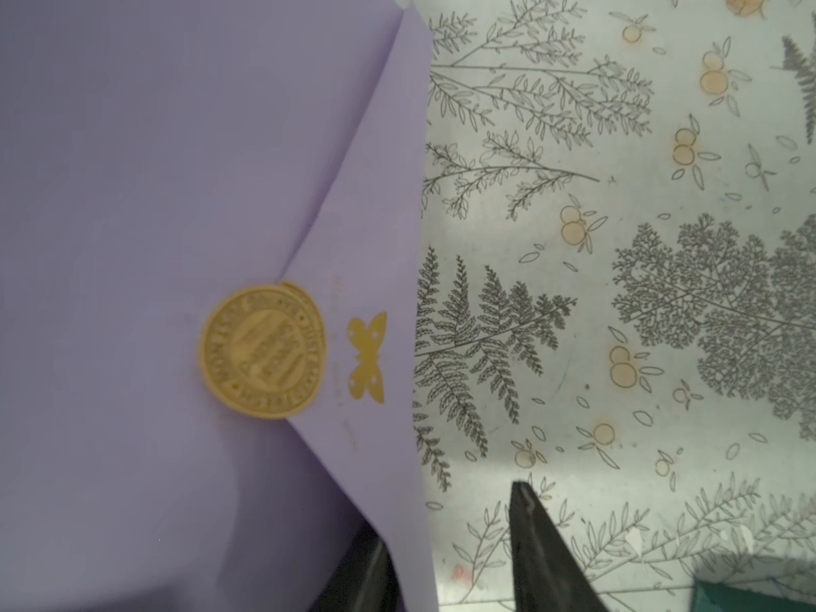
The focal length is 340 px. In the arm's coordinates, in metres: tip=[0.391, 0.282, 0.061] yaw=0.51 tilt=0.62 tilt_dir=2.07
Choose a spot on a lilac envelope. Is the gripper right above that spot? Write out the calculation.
Lilac envelope: at (102, 434)
Where the gripper would land: (458, 459)
Gap right in the picture ≈ -0.055 m
Gap up in the picture ≈ 0.024 m
Picture right, in the arm's axes = (cos(yaw), sin(yaw)) = (cos(0.51), sin(0.51)) = (0.873, 0.488)
Picture up, in the arm's axes = (-sin(yaw), cos(yaw)) = (-0.488, 0.873)
Move = gap right × picture right + gap up × picture up = -0.055 × (0.873, 0.488) + 0.024 × (-0.488, 0.873) = (-0.060, -0.006) m
Goal = tip + move = (0.391, 0.282) + (-0.060, -0.006) = (0.331, 0.276) m
Length of the move = √((-0.060)² + (-0.006)²) = 0.060 m
Lined up (within 0.02 m)? 0.060 ≥ 0.02, so no
